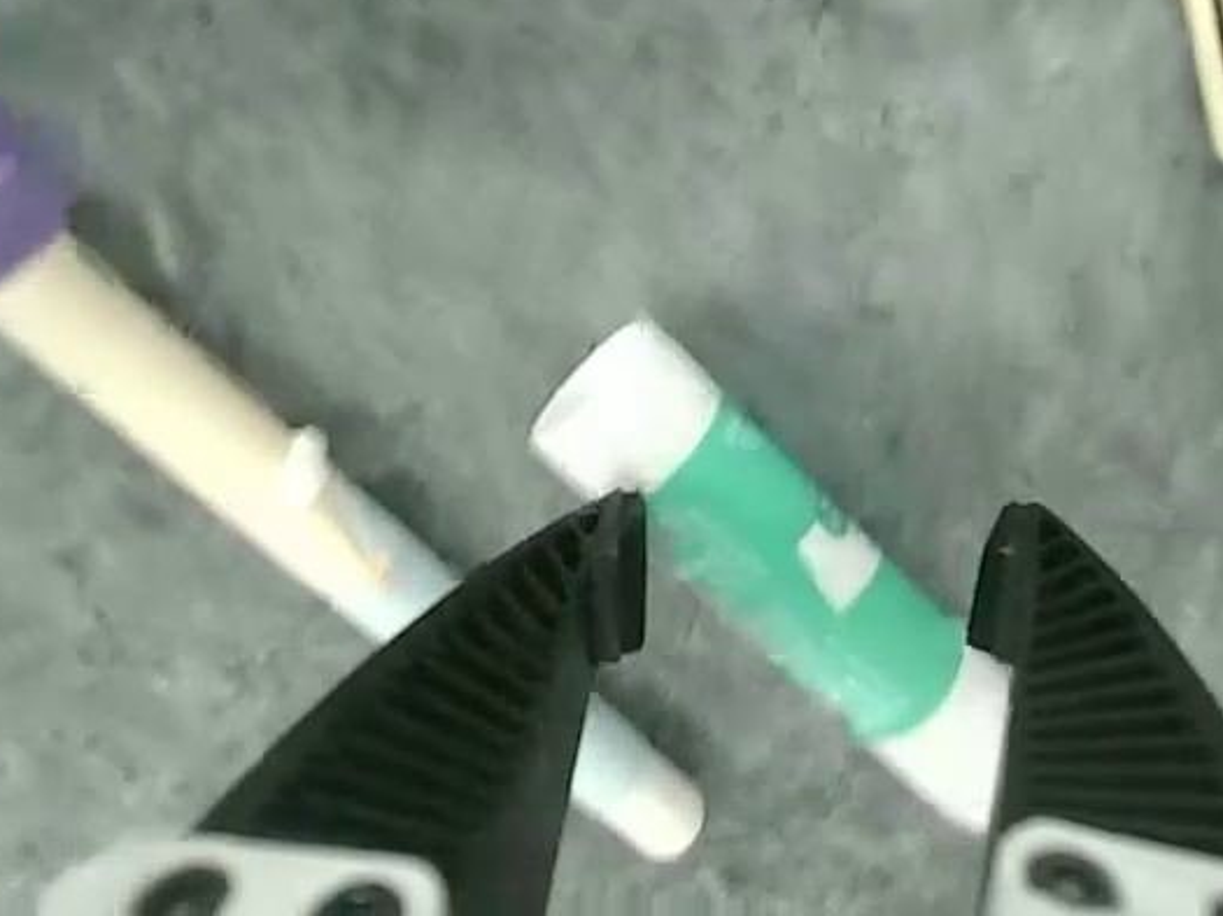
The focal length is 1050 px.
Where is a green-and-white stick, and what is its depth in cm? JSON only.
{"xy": [769, 569], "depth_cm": 12.7}
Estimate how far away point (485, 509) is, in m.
0.14
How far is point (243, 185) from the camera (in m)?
0.12
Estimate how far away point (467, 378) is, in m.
0.14
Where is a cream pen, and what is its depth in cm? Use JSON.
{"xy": [248, 453], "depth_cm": 12.6}
